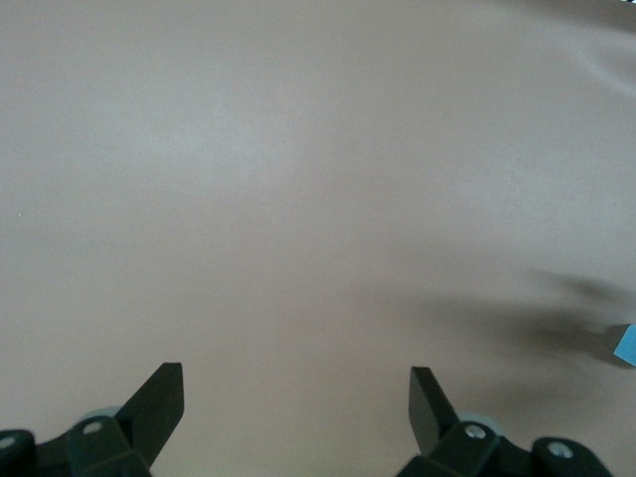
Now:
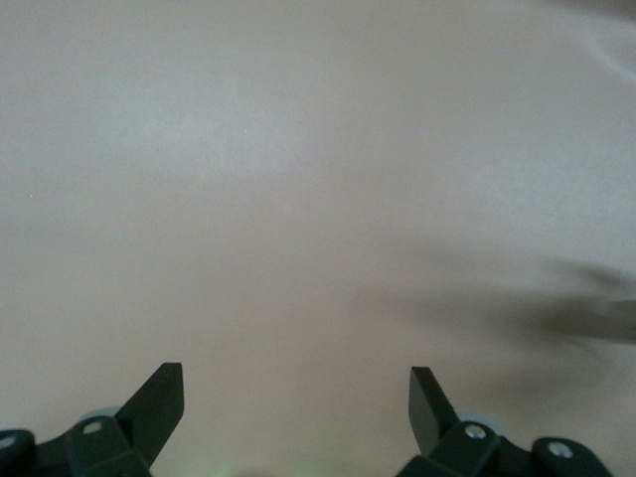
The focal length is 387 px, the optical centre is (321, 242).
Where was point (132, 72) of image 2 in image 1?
[119, 89]
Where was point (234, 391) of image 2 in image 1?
[228, 406]
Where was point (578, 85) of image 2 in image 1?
[567, 94]
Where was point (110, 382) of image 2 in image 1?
[103, 400]
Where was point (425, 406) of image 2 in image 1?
on the gripper
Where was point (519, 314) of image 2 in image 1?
[513, 324]
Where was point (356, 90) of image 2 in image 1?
[344, 103]
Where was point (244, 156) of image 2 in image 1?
[233, 171]
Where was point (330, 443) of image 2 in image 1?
[326, 457]
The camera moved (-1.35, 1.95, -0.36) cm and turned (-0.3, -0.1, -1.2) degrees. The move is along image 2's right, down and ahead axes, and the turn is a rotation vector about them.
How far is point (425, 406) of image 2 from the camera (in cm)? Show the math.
Match in image 1: it moves with the camera, so can't triangulate
Estimated depth ≈ 12.6 cm
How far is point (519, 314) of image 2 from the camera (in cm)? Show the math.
Match in image 1: (513, 324)
Lens distortion: small
Corrected for the turn = (513, 324) rotated by (0.3, 0.1, 1.2) degrees = (512, 326)
Shift in y = 326 − 314 = 12 px
Pixels from centre = 326 − 242 = 84 px
Depth = (focal length × move down − pixels from centre × move ahead) ÷ shift = (387 × 1.95 − 84 × (-0.36)) ÷ 12 = (754.65 − (-30.24)) ÷ 12 = 784.89 ÷ 12 = 65.4 cm
